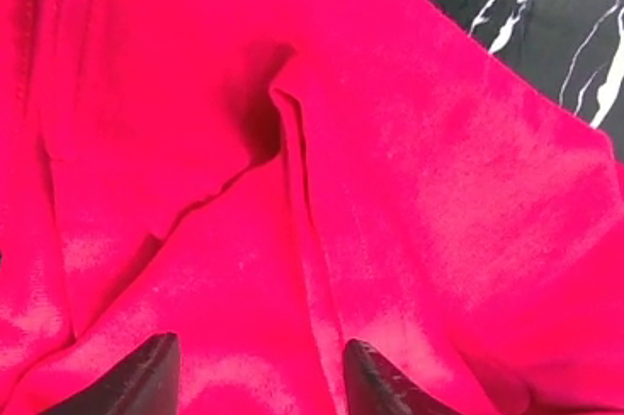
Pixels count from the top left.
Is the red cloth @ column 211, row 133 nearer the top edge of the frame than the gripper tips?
yes
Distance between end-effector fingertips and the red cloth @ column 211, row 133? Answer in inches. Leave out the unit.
2.2
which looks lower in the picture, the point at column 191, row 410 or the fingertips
the point at column 191, row 410
